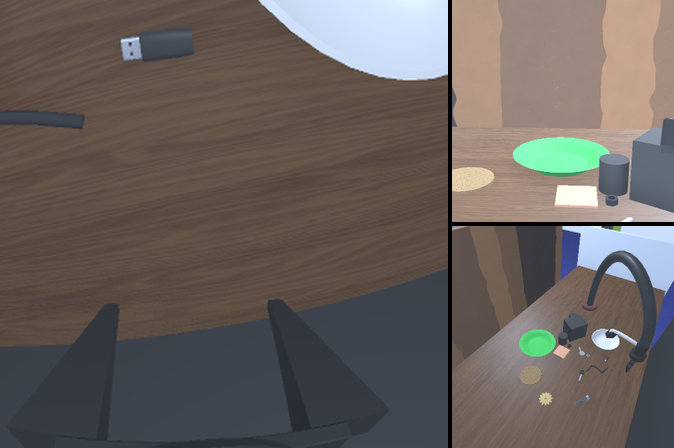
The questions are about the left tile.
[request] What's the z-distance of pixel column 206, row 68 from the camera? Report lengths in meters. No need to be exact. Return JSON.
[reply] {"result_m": 0.12}
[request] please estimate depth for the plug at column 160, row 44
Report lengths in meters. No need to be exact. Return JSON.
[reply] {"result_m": 0.11}
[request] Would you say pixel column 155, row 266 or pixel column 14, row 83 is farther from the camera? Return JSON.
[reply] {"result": "pixel column 155, row 266"}
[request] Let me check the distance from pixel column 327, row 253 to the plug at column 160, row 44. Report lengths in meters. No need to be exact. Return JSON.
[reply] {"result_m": 0.13}
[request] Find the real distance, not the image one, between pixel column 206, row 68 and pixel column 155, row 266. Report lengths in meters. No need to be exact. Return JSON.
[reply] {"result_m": 0.10}
